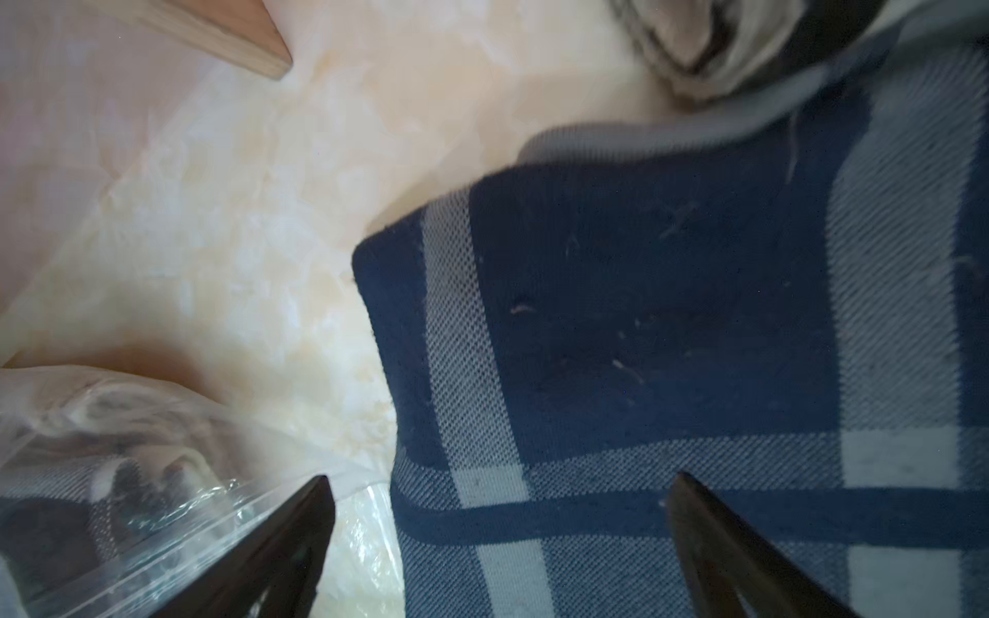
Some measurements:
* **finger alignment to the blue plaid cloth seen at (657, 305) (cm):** 5.7 to the right, 3.1 up
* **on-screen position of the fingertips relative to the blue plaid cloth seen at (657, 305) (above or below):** below
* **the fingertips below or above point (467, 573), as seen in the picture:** above
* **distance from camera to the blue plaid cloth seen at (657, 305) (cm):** 12.5
